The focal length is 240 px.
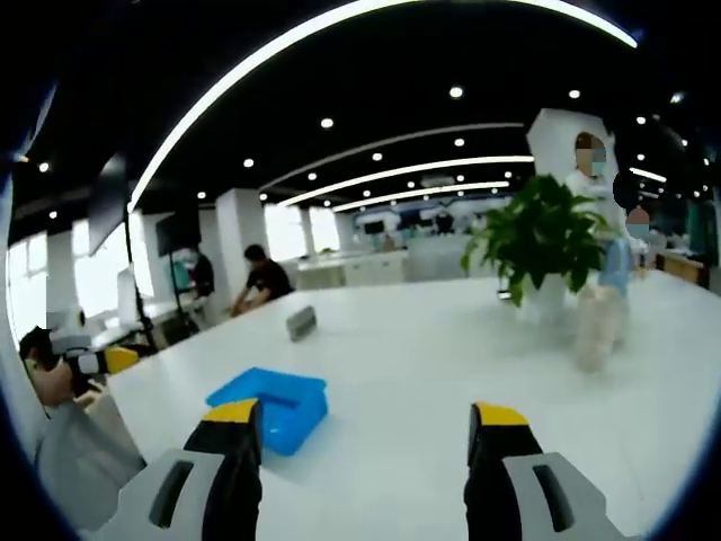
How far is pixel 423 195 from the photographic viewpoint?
4.63m

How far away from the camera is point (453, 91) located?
6.184ft

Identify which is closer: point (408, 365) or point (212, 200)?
point (408, 365)

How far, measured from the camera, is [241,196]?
3587 mm

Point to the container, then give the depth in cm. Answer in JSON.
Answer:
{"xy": [272, 407], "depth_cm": 33.5}

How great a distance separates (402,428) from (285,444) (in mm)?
149

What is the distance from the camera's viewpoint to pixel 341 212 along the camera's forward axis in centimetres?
508.2

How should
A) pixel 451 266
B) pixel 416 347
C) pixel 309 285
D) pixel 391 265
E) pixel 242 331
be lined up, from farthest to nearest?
pixel 309 285 → pixel 391 265 → pixel 451 266 → pixel 242 331 → pixel 416 347

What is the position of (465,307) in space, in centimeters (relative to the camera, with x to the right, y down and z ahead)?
(31.5, 5.9, 69.1)

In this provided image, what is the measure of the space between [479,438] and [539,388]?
27.6 cm

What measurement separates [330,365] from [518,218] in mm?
486

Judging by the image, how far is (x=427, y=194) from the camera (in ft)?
15.12

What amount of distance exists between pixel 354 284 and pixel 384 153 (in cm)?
251.9

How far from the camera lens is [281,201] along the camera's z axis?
4775mm

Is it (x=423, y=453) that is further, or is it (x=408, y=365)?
(x=408, y=365)

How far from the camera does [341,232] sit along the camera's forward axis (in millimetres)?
5068

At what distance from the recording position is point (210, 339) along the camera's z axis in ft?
2.28

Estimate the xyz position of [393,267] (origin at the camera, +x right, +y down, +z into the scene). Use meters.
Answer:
(0.331, -0.223, 2.615)
